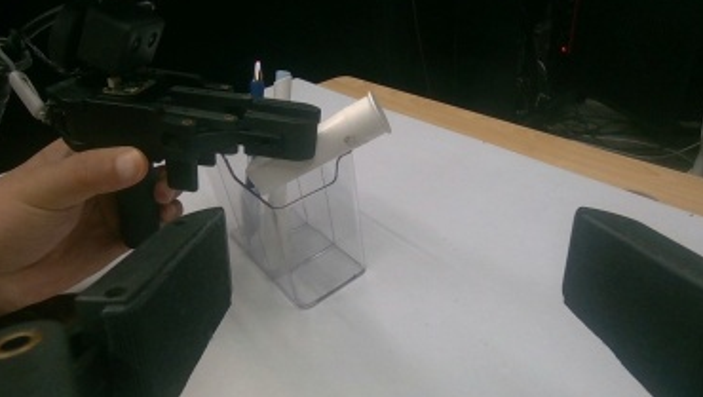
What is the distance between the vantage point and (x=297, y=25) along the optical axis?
124.3cm

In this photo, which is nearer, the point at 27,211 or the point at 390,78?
the point at 27,211

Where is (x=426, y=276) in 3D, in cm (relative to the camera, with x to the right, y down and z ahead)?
(5.5, 5.7, 30.1)

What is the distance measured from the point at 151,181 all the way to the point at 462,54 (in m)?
1.636

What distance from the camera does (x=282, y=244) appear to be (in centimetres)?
25.3

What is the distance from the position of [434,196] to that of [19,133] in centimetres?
88.8

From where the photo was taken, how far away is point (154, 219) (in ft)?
0.895

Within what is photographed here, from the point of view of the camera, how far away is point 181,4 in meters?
0.971

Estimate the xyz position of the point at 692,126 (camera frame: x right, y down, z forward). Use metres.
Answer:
(1.316, -0.279, 1.577)

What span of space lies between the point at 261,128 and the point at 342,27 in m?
1.269

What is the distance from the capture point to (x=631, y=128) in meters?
1.899

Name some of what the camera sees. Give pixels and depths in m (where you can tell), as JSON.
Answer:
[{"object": "tube", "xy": [354, 124], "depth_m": 0.227}, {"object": "clear plastic container", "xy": [303, 230]}]

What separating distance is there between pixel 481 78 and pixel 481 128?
1.277 m

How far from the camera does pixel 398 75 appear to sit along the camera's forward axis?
1.612 metres

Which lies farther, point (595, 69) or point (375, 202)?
point (595, 69)

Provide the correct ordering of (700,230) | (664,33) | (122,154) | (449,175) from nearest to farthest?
(122,154) → (700,230) → (449,175) → (664,33)

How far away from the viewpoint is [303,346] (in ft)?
0.858

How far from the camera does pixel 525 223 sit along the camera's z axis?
33.9 cm
